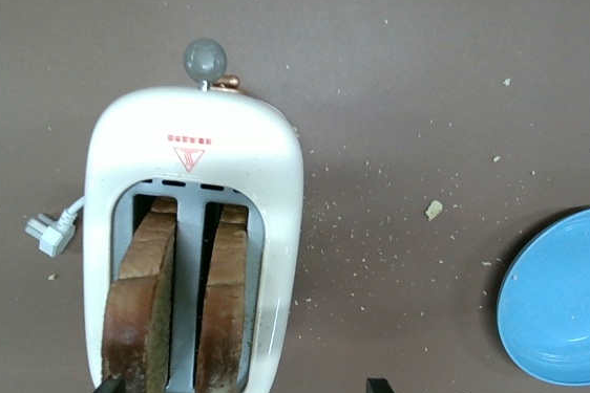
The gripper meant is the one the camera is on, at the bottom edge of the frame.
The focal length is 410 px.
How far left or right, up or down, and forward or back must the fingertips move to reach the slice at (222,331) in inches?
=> 0.5 left; 0.8 up; 0.4 forward
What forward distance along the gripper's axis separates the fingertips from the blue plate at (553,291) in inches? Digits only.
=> 10.1
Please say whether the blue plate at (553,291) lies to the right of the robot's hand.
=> Yes.
